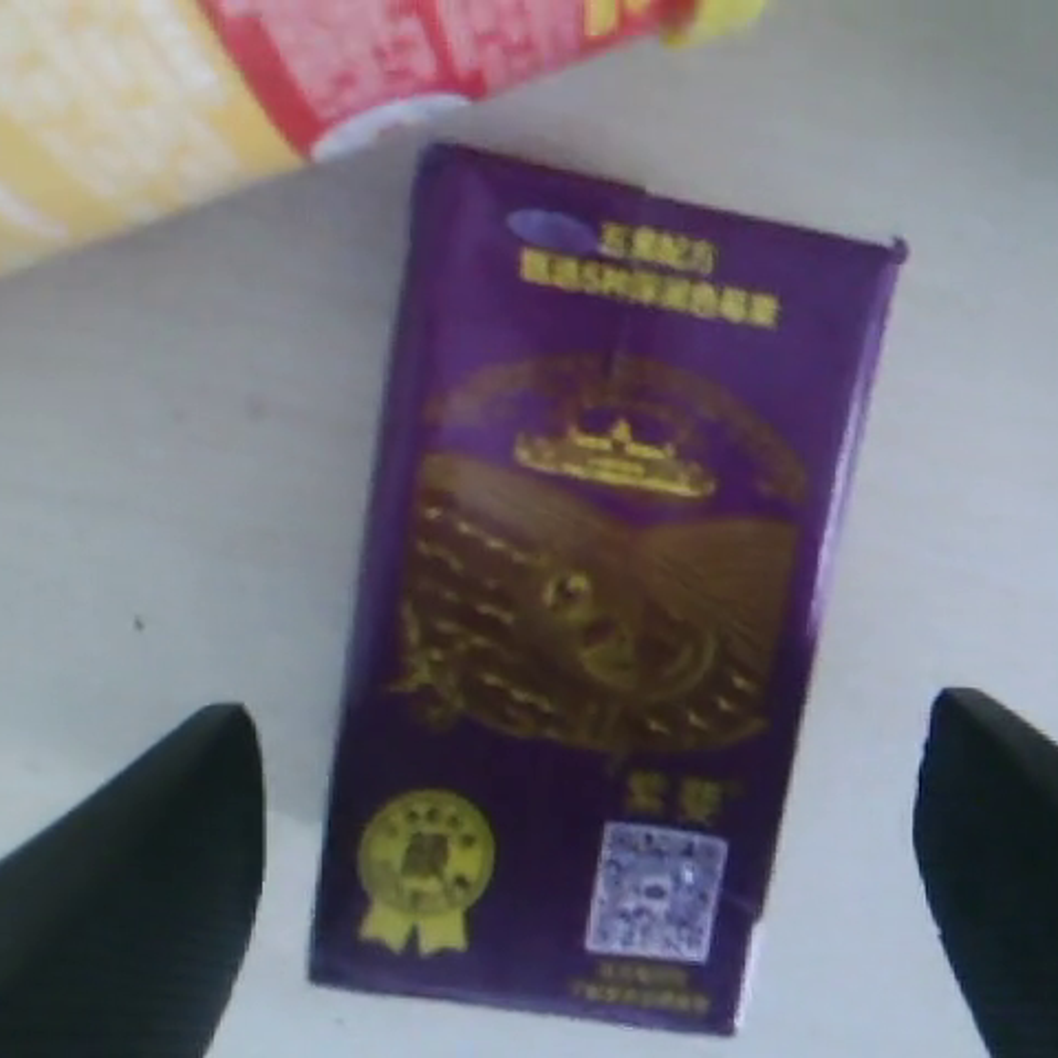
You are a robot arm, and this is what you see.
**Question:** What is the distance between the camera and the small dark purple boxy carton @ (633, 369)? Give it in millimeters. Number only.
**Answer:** 106

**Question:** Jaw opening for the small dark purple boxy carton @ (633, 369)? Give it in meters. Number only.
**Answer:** 0.05

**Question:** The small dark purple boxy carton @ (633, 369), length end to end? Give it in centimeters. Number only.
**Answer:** 8

